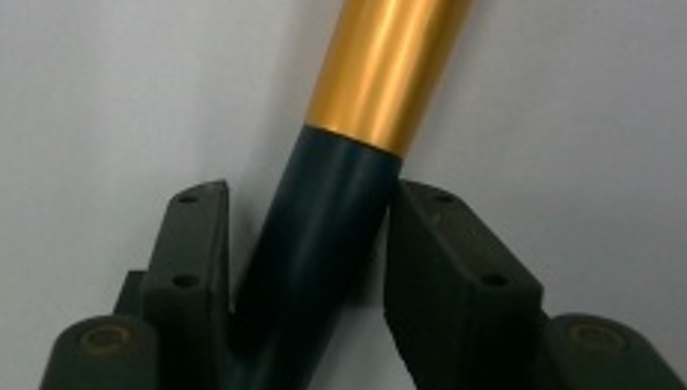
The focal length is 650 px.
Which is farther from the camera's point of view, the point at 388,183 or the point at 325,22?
the point at 325,22

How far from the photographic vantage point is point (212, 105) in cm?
11.1

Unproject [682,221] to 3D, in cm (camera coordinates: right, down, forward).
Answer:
(5.7, 0.5, 11.8)

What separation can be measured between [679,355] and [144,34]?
10.8cm

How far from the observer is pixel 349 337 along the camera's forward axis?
112 mm

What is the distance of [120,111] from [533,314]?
0.248ft

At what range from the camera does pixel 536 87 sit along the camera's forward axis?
0.115 m

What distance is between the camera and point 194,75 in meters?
0.111

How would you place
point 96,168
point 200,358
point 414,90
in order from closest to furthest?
1. point 200,358
2. point 414,90
3. point 96,168

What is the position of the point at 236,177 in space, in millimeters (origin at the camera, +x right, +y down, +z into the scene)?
(-19, -3, 111)

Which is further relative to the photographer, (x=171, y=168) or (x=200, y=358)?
(x=171, y=168)

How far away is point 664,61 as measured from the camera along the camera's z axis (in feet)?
0.382

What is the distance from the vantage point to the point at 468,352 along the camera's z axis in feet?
0.233

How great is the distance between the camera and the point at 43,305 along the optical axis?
0.358ft

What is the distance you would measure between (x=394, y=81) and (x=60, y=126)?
0.060 meters

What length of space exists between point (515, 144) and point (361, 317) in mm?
40

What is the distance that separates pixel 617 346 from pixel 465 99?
0.186 feet

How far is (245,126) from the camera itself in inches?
4.38

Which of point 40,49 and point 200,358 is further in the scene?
point 40,49

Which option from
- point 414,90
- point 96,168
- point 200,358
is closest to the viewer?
point 200,358

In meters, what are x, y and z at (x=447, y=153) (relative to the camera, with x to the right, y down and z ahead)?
(0.017, -0.007, 0.114)

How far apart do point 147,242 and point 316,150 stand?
0.040 m

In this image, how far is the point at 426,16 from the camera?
0.087 metres
